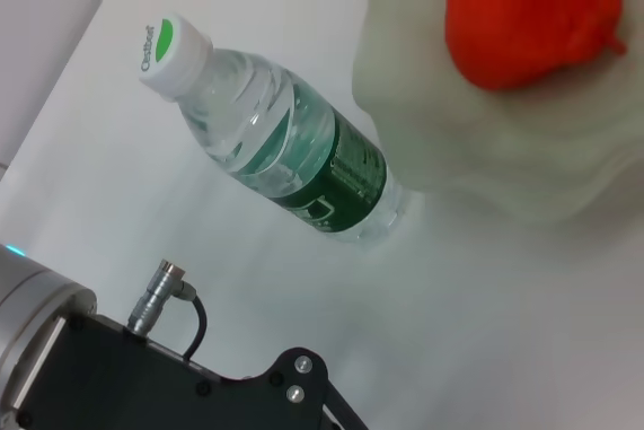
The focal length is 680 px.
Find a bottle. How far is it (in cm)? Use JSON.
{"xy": [254, 115], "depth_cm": 31.4}
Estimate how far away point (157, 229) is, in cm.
54.3
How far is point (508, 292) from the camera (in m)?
0.350
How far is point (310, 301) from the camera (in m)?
0.426
